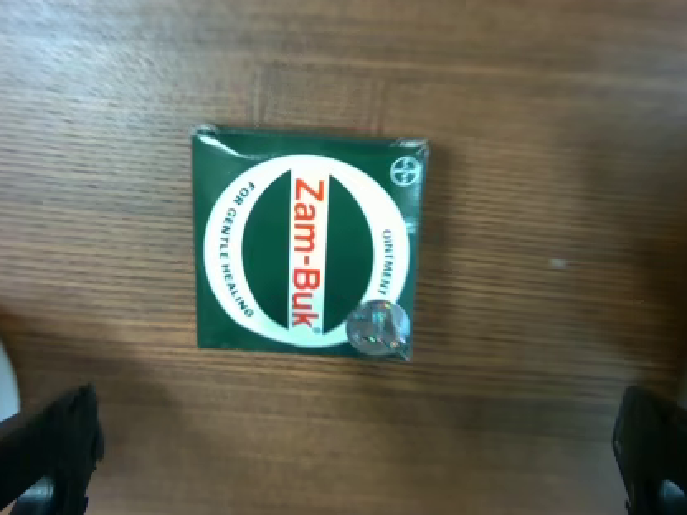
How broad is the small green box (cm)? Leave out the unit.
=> 6
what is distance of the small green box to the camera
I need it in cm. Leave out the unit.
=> 14
